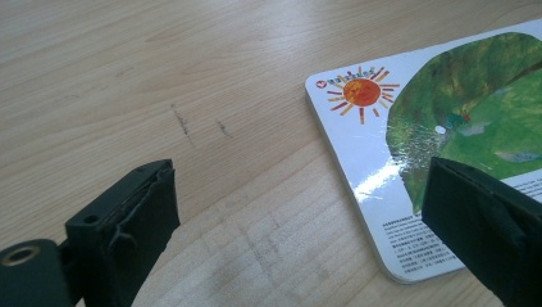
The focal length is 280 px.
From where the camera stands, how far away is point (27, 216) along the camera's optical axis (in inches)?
5.96

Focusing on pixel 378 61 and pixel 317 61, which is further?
pixel 317 61

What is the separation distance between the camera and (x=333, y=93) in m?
0.17

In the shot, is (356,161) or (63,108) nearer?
(356,161)

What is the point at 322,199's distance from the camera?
5.77 inches

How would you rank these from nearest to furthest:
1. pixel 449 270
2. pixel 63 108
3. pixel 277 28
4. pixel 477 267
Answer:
pixel 477 267 → pixel 449 270 → pixel 63 108 → pixel 277 28

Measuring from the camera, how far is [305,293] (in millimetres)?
123

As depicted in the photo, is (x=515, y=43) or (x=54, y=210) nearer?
(x=54, y=210)

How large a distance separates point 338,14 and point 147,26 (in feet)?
0.54

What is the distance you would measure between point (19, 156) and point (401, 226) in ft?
0.74

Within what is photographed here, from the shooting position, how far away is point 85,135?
179 millimetres

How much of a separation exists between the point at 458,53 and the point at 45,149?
27.3 cm

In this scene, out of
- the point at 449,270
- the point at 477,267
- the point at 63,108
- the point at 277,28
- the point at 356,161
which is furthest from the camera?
the point at 277,28

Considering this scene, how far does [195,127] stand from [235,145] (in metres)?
0.03

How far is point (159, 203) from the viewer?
8.1 cm

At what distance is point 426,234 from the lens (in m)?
0.12

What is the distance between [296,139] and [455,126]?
0.09m

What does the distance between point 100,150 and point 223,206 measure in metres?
0.09

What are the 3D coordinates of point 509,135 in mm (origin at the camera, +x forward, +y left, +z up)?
(146, -126, 9)

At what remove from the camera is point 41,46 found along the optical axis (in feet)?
0.76

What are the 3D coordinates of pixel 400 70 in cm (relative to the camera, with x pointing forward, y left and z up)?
(17.7, -8.3, 5.3)

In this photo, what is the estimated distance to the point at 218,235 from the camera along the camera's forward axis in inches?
5.49

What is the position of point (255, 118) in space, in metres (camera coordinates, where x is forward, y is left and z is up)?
(0.179, 0.010, 0.022)
